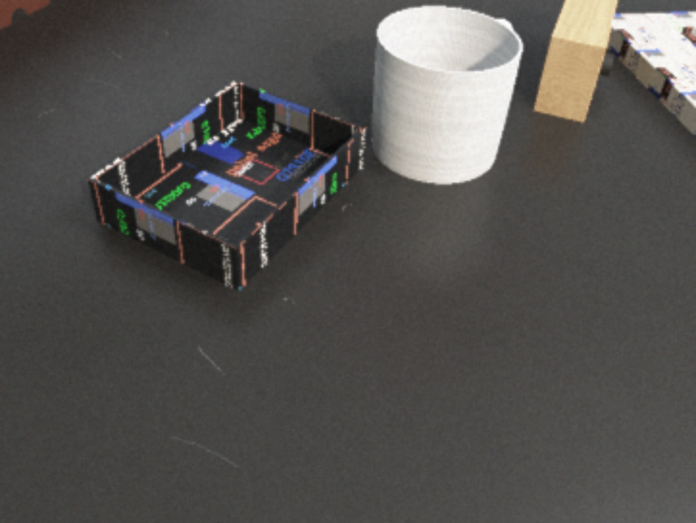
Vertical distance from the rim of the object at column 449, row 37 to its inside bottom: 58 mm
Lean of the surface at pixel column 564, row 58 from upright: 0 degrees
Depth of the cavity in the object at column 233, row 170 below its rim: 23 mm
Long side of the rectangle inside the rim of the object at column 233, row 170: 103 mm
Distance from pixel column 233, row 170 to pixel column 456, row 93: 120 mm
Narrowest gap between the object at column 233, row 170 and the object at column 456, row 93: 11 mm
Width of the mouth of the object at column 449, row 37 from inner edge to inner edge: 70 mm
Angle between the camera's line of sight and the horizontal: 44 degrees
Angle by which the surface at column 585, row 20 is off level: 0 degrees
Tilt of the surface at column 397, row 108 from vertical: 1 degree
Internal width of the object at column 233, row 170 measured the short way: 78 mm
